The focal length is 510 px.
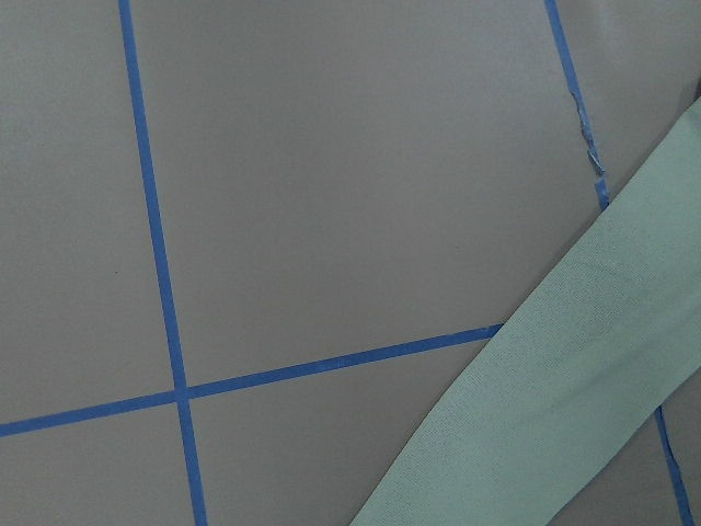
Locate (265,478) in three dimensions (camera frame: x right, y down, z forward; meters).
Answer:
(-0.071, 0.176, 0.422)

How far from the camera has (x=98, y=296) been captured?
1.433 feet

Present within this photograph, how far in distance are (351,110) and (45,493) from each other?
0.417 metres

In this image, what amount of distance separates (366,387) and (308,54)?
30.8cm

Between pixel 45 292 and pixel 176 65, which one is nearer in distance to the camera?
pixel 45 292

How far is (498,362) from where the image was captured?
440 millimetres

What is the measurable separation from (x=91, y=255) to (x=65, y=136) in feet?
0.368

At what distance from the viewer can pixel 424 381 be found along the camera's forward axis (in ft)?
1.437

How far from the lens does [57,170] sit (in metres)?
0.450

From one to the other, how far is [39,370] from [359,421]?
27.2cm

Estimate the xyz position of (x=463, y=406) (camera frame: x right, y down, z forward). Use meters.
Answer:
(0.096, 0.119, 0.434)

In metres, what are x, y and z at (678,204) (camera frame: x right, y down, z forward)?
(0.302, -0.057, 0.468)

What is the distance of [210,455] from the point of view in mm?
423

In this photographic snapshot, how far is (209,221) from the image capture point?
0.449m

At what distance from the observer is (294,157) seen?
0.460 m

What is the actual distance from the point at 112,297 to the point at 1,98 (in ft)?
0.694

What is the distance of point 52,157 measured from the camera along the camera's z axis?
1.482 ft

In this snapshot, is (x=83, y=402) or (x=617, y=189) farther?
(x=617, y=189)

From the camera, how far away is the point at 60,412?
0.423 metres

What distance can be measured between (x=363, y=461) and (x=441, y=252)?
0.192 m

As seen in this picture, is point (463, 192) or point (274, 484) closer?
point (274, 484)
